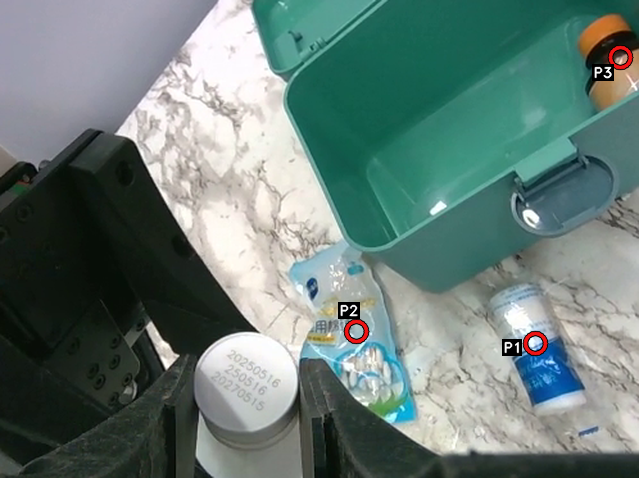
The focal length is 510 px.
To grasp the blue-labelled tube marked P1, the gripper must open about 3.3cm.
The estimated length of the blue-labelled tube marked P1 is 8.1cm.
